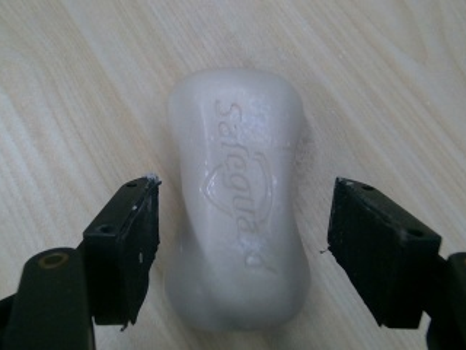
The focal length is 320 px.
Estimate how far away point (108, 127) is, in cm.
13.1
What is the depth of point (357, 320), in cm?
12.6
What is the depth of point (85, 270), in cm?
6.2
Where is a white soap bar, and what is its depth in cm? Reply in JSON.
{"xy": [238, 276], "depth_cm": 9.6}
